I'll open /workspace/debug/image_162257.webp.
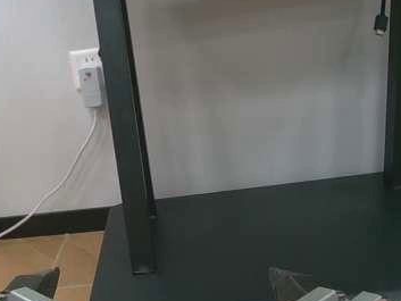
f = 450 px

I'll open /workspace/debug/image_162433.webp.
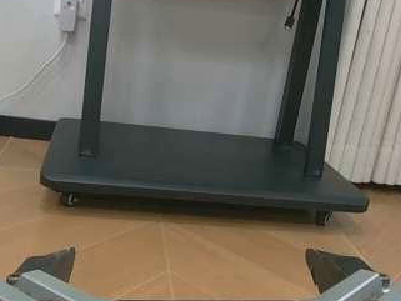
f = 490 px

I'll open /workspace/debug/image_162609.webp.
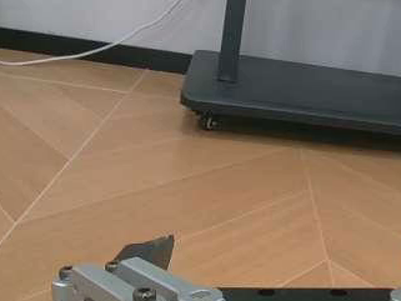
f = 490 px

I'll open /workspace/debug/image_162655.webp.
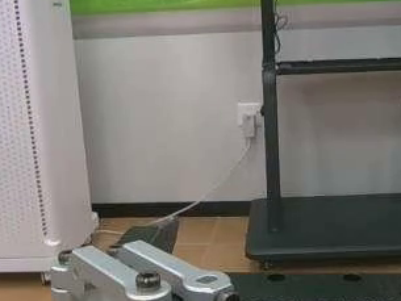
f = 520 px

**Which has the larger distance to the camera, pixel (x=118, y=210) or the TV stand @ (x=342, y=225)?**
Pixel (x=118, y=210).

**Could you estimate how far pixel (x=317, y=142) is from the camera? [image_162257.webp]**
Approximately 41.2 inches.

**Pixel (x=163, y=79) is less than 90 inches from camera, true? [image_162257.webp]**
Yes.

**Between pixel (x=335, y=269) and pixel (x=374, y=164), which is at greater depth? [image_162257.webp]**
Pixel (x=374, y=164).

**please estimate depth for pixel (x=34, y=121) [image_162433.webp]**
Approximately 53.4 inches.

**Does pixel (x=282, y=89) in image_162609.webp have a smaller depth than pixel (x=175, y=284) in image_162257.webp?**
No.

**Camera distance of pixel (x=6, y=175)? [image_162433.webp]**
Approximately 43.2 inches.

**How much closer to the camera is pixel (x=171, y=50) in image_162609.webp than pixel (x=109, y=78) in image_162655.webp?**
21.9 inches.

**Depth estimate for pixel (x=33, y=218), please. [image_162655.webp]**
Approximately 60.8 inches.

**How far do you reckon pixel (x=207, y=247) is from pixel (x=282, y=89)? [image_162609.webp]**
Approximately 20.7 inches.

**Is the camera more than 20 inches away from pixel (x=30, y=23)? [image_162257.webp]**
Yes.

